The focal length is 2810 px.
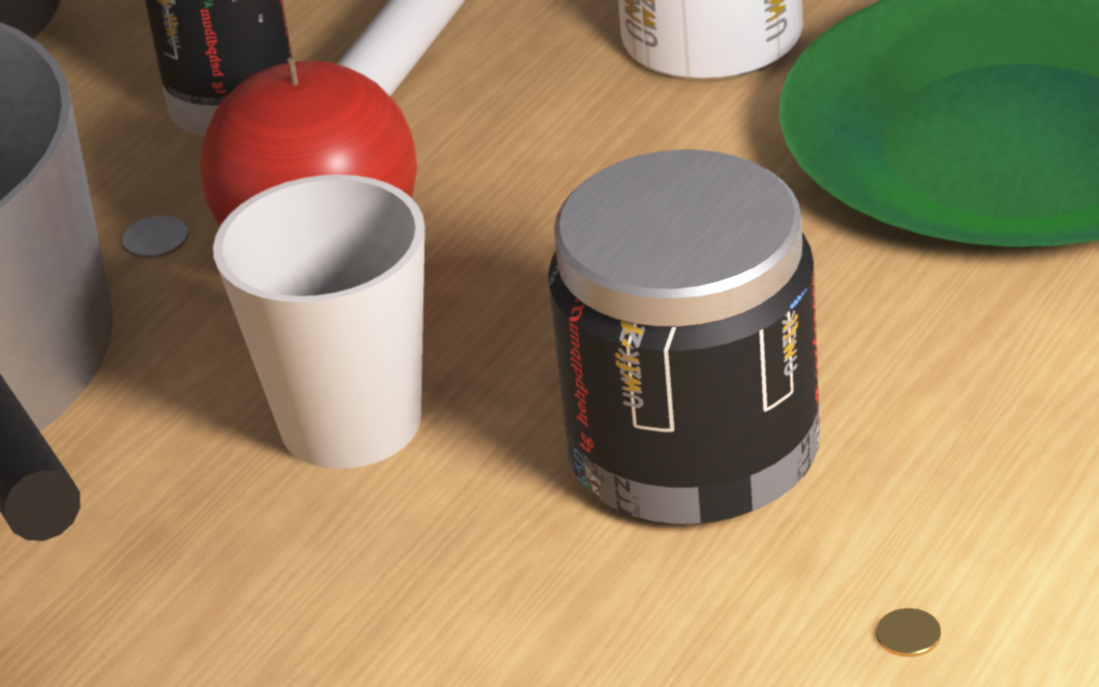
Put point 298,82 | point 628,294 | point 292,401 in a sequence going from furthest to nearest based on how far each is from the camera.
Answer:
point 298,82
point 292,401
point 628,294

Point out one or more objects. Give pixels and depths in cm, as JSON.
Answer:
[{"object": "jar", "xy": [685, 336], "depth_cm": 86.8}, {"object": "coin", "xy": [154, 237], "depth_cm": 107.0}]

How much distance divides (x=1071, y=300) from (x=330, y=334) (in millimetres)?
270

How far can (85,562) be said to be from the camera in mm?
932

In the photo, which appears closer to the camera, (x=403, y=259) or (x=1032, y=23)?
(x=403, y=259)

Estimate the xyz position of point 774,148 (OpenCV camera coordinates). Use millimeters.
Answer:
(87, -75, 1084)

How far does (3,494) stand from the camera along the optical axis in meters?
0.778

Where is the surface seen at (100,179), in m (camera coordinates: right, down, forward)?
(-0.177, -0.064, 1.108)

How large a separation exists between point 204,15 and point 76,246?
14.5 cm

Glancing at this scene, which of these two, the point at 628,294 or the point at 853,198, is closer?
the point at 628,294

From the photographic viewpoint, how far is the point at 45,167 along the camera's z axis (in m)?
0.949

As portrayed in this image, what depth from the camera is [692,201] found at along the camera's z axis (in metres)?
0.894

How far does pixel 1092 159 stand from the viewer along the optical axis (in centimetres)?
105.3

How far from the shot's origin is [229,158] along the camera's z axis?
1.007 meters

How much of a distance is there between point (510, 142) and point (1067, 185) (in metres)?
0.217

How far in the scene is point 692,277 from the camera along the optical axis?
2.831ft

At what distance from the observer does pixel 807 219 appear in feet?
3.433

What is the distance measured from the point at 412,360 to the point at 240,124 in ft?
0.406
